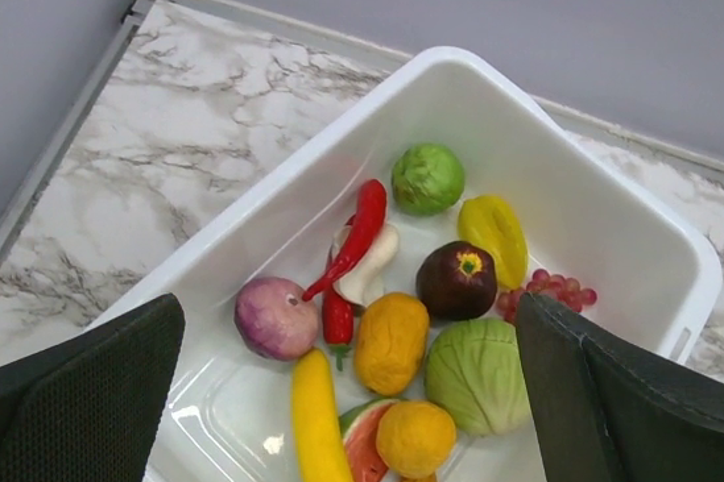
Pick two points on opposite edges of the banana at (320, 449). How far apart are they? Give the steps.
Real span ≈ 3.3 cm
Edge pixels: (296, 455), (342, 445)
Span in the image = √((342 − 296)² + (455 − 445)²) = 47 px
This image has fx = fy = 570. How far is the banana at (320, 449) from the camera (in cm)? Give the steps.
Depth = focal length × real span / span in the image = 570 × 3.3 / 47 = 40.0 cm
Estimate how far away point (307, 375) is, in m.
0.46
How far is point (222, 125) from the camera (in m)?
0.59
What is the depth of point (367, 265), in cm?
50.7
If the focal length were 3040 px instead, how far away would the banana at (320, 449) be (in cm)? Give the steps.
Depth = focal length × real span / span in the image = 3040 × 3.3 / 47 = 213.4 cm
